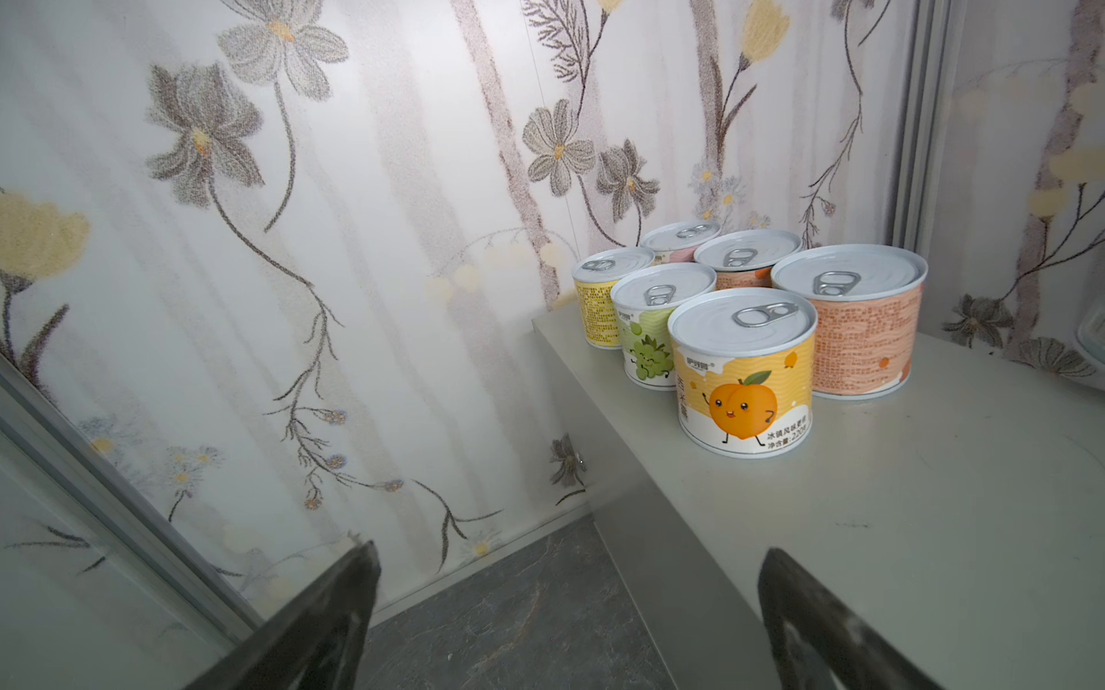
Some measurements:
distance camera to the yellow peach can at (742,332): 8 inches
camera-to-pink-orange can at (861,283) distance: 8 inches
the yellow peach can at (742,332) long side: 4 inches
